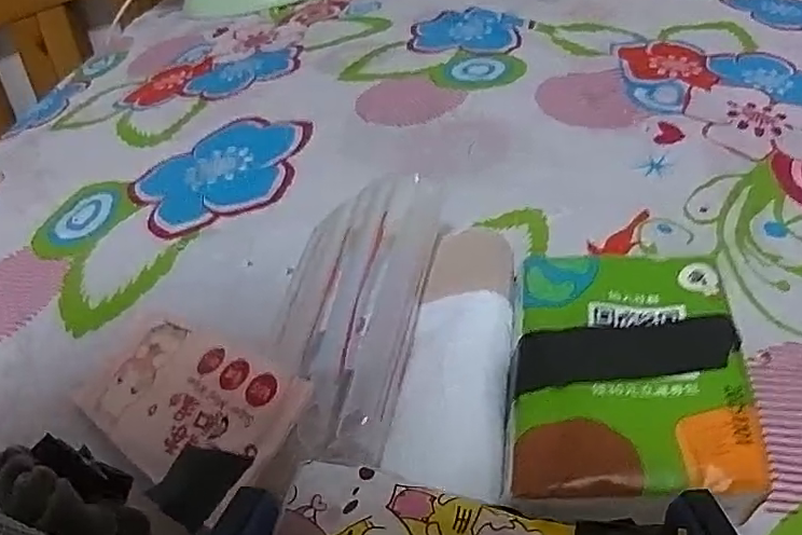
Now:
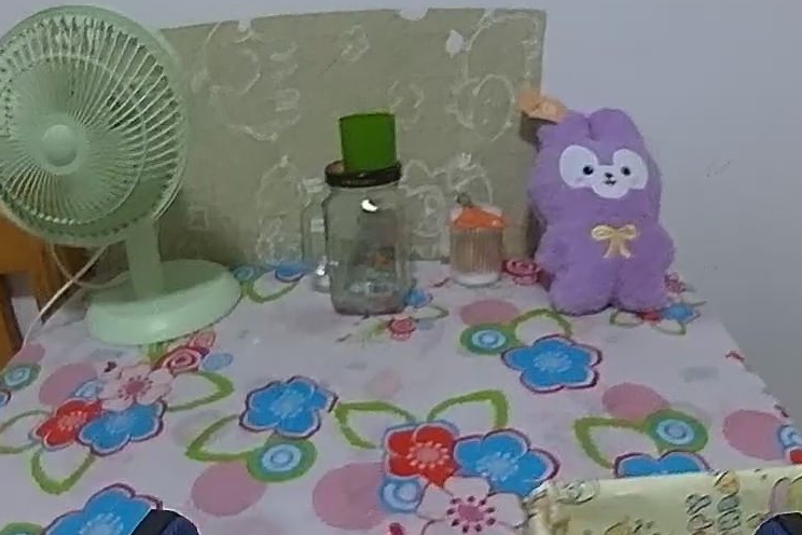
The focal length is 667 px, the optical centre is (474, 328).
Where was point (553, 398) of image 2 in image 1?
[799, 35]
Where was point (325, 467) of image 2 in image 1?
[542, 75]
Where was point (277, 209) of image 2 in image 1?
out of view
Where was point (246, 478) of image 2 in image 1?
[433, 88]
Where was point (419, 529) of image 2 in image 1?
[699, 129]
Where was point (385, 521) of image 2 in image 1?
[649, 120]
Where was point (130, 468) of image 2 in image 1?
[260, 102]
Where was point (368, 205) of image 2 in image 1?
out of view
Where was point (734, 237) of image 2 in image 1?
out of view
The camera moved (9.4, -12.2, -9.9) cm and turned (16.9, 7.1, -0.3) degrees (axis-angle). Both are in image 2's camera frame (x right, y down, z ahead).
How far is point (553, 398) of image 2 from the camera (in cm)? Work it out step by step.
Match in image 1: (799, 35)
Lens distortion: too large to triangulate
Depth by eye ~ 50.8 cm
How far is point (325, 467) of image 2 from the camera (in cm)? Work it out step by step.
Match in image 1: (542, 75)
Lens distortion: too large to triangulate
Depth by eye ~ 43.4 cm
